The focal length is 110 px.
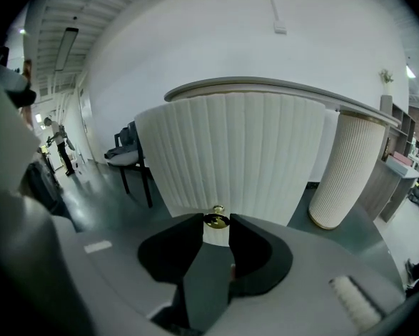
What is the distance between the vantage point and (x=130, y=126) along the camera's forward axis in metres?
0.936

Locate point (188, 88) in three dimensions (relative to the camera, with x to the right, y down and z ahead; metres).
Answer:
(-0.050, -0.179, 0.207)

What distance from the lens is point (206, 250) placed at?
0.570 meters

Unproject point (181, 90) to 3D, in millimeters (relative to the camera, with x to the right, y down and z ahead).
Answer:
(-72, -184, 219)

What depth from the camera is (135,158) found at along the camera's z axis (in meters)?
0.725

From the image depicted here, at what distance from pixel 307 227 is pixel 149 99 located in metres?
1.783

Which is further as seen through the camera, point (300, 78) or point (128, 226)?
point (128, 226)

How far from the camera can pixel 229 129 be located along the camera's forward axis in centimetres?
8.4

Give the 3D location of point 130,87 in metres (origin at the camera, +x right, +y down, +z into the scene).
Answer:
(-0.933, -0.897, 0.904)

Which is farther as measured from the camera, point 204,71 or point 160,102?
point 160,102

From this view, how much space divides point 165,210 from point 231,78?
3.083ft

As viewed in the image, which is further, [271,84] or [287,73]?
[287,73]

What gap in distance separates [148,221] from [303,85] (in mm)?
1084

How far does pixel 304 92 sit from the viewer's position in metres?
0.171

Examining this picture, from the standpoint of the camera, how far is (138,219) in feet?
2.471

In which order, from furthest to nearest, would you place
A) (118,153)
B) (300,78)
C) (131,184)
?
(131,184) → (118,153) → (300,78)

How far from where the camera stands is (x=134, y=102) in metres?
0.985

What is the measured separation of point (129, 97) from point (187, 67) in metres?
0.818

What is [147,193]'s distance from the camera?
31.79 inches

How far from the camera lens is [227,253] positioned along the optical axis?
21.30 inches

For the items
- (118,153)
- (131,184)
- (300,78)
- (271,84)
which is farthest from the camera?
(131,184)

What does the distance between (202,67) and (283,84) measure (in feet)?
2.628

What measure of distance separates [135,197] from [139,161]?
0.478 meters
